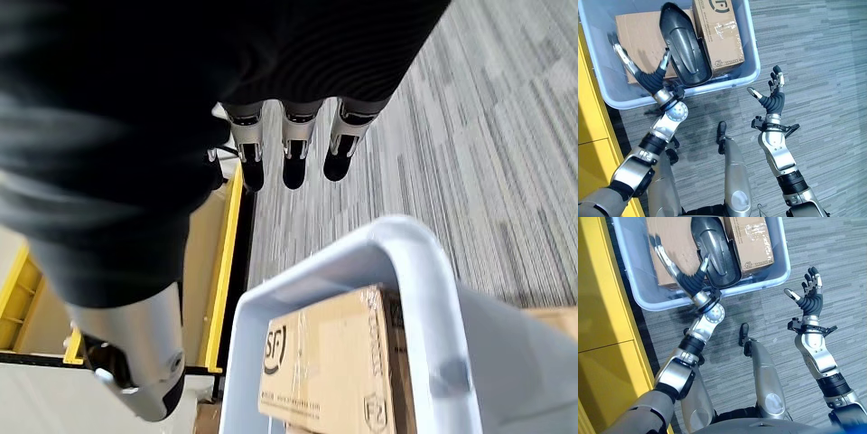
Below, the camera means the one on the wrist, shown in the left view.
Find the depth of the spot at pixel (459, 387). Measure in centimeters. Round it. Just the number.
13

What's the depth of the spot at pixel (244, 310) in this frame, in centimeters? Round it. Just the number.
43

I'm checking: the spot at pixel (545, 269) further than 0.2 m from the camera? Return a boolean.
True

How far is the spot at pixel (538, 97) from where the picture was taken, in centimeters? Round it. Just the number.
51

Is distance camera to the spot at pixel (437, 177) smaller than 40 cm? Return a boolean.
False

